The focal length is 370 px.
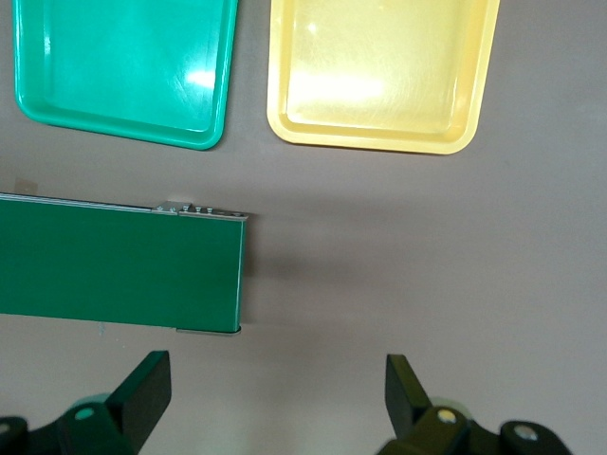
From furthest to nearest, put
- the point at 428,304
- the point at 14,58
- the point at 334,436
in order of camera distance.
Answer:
the point at 334,436
the point at 428,304
the point at 14,58

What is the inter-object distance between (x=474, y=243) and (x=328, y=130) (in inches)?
10.45

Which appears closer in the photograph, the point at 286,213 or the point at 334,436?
the point at 286,213

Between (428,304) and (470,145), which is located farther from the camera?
(428,304)

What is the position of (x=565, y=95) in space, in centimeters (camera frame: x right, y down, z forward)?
(34.3, -17.7, 47.9)

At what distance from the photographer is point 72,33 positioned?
44.8 cm

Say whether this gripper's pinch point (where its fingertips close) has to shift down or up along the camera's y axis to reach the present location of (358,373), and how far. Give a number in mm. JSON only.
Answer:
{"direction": "down", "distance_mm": 169}

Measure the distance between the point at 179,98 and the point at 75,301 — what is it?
0.292 m

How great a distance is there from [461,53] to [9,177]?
617 mm

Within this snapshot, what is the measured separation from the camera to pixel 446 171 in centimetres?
50.1

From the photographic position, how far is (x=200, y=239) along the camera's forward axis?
448mm

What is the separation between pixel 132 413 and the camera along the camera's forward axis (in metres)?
0.117

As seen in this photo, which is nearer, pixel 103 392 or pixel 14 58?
pixel 14 58

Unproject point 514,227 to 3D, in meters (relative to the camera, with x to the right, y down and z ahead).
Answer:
(0.299, -0.003, 0.523)

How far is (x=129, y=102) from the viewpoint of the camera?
0.470m

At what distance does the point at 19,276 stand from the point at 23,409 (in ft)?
0.915

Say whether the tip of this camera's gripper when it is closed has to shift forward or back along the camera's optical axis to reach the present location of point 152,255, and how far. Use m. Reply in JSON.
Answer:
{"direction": "forward", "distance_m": 0.287}

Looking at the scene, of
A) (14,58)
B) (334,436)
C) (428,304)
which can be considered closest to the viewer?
(14,58)

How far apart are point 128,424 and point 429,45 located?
0.501m

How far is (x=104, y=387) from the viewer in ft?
1.885

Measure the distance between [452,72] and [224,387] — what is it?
563 mm

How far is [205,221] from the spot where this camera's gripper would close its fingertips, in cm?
30.8

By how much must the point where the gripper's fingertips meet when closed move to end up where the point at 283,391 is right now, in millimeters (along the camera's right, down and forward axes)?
(-25, 198, 418)

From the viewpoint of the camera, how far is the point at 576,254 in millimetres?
535

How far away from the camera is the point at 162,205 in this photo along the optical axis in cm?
49.8

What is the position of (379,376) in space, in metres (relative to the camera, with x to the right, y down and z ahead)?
(0.117, 0.234, 0.579)

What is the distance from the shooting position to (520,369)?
58.1 cm
